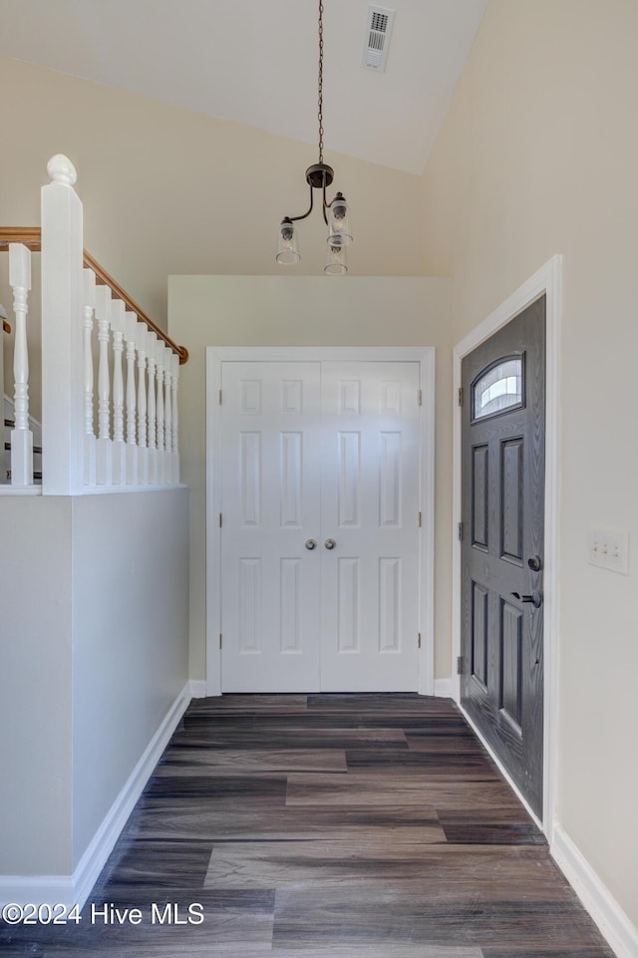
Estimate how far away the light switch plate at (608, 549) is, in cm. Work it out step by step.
Edge pixels: (608, 529), (608, 571)
Physical size ≈ 11.9 cm
Apparent size = 571 − 529 = 42 px
Focal length ≈ 480 px
Distance from the camera = focal length × physical size ÷ apparent size = 480 × 11.9 ÷ 42 = 136.0 cm
